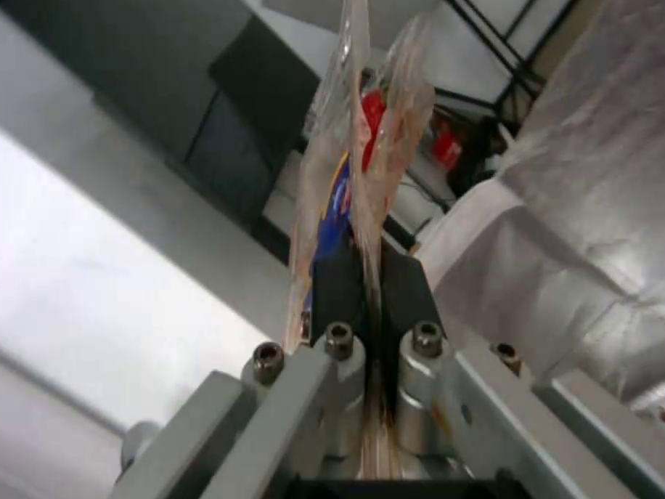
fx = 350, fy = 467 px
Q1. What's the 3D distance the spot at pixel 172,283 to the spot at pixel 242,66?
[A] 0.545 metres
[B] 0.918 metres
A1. A

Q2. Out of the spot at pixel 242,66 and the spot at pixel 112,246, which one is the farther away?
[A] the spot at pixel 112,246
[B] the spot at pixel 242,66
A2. B

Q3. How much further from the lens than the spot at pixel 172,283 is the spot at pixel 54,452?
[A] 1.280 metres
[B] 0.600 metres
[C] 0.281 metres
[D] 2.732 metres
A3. C

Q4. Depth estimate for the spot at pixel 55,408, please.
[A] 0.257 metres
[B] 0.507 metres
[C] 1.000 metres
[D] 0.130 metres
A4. C

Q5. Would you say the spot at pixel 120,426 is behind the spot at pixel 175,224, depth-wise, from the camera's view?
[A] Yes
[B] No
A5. A

